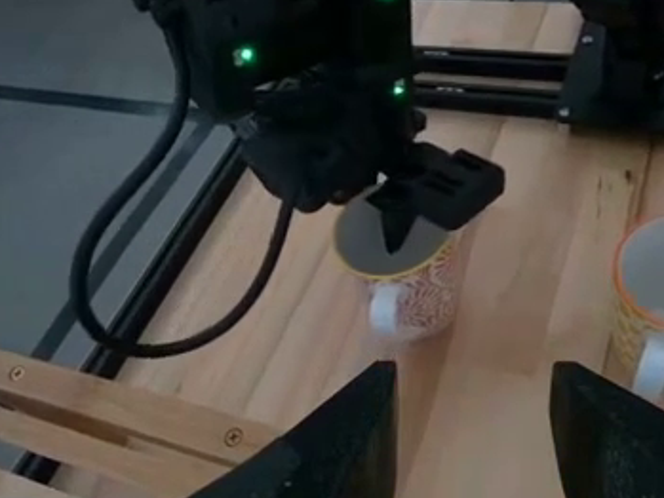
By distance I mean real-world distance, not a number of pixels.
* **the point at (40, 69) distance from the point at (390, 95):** 2557 millimeters
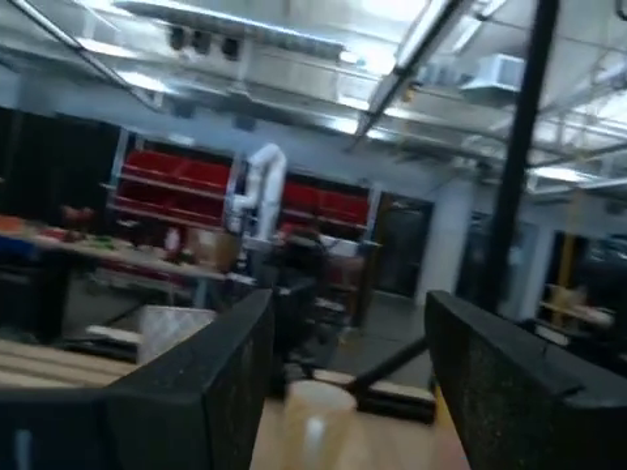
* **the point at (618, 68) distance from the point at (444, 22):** 1513 millimeters
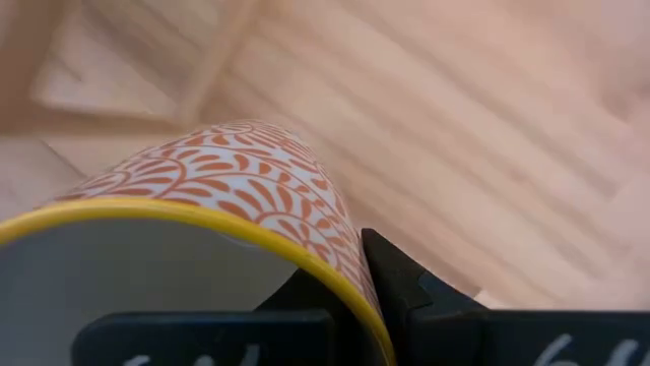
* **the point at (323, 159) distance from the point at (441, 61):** 115 millimeters
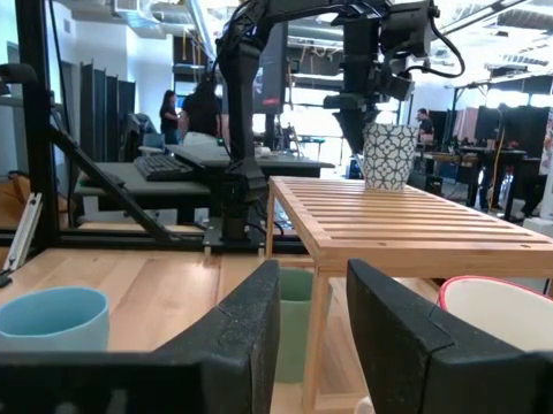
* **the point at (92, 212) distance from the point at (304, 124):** 3296 millimeters
